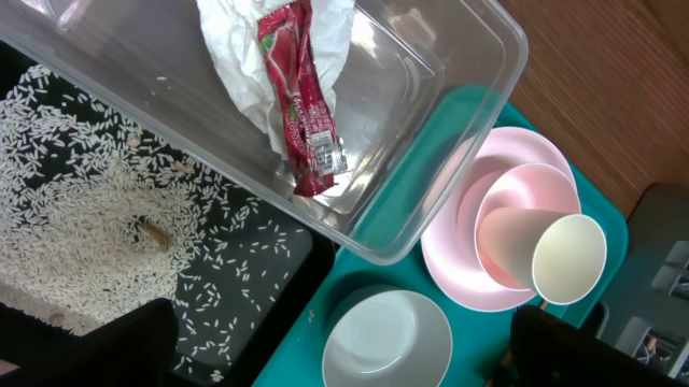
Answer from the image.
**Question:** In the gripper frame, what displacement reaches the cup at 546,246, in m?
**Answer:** Right 0.159 m, down 0.086 m and forward 0.158 m

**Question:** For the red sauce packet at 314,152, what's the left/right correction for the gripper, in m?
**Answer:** Left 0.024 m

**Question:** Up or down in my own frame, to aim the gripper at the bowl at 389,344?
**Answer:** Down

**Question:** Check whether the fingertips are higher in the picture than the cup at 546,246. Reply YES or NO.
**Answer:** NO

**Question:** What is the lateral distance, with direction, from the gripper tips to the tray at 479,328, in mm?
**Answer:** Right 146 mm

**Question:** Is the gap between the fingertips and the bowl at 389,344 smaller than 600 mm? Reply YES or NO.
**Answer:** YES

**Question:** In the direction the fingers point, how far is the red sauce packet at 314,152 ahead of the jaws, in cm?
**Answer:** 18.6 cm

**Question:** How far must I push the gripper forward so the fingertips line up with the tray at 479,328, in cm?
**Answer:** 20.6 cm

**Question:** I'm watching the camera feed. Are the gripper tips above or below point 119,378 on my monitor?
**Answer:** Above

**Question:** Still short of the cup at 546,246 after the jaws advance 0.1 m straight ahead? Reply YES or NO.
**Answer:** YES

